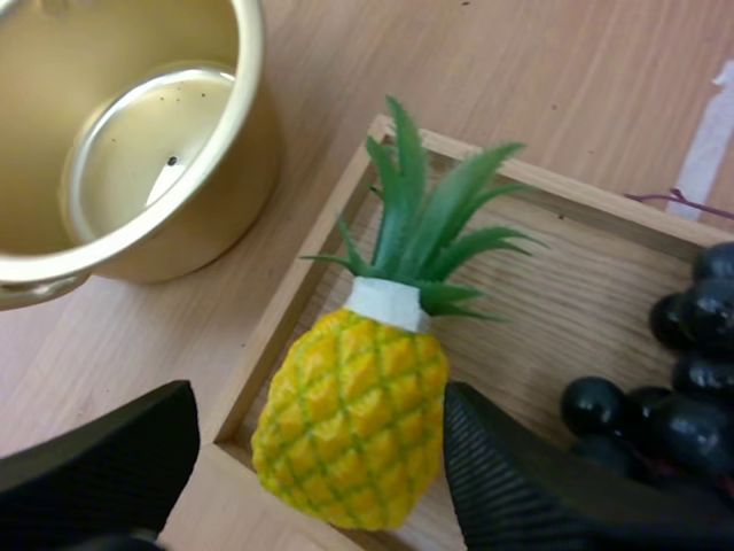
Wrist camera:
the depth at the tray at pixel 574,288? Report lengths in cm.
17.2 cm
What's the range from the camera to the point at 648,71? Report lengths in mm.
198 mm
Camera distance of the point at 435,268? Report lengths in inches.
5.5 in
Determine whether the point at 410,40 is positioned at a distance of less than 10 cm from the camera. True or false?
False
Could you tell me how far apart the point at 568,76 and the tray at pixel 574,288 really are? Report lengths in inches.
4.2 in
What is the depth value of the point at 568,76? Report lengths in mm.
207 mm
